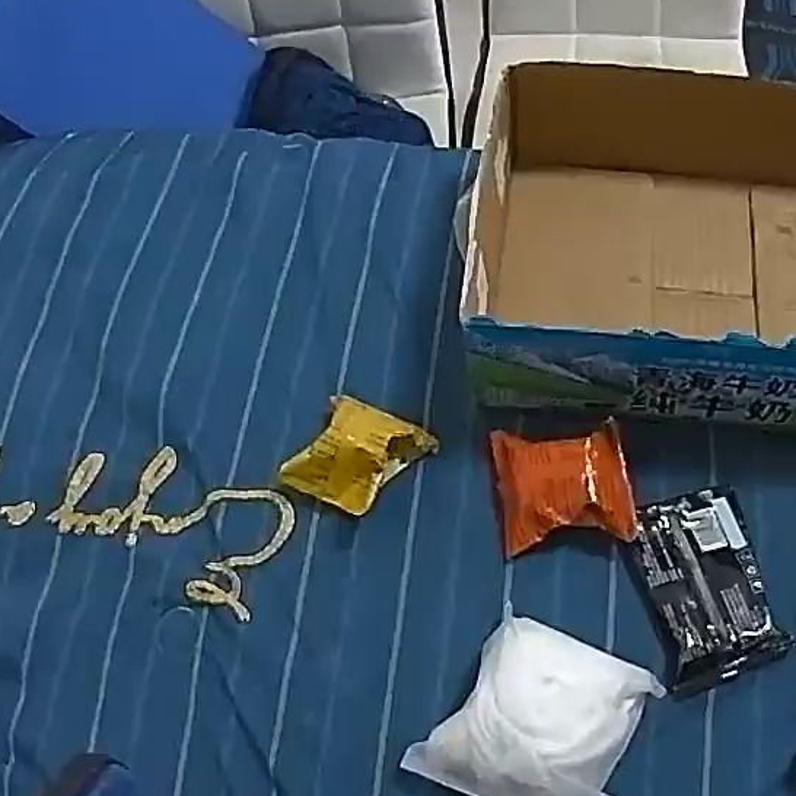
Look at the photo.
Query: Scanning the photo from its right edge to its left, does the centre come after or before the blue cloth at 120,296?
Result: before
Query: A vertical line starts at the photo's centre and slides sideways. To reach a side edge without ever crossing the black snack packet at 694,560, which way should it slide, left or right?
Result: left
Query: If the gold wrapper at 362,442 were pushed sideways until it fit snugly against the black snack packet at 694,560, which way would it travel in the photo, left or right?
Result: right
